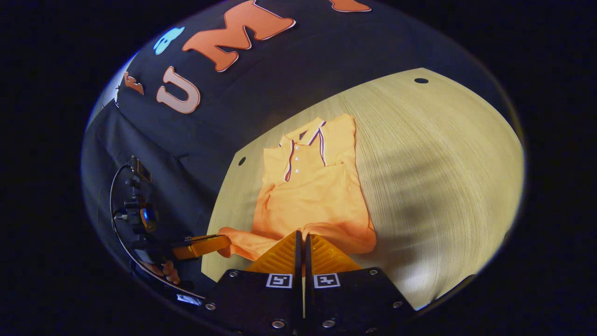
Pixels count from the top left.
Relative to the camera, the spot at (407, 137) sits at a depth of 0.230 meters.
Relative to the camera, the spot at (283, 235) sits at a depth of 0.262 meters.
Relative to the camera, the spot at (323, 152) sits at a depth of 0.349 meters.
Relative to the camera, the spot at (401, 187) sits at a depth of 0.192 meters.
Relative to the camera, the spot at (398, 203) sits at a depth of 0.183 meters.
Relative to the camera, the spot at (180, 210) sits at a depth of 0.834 meters.
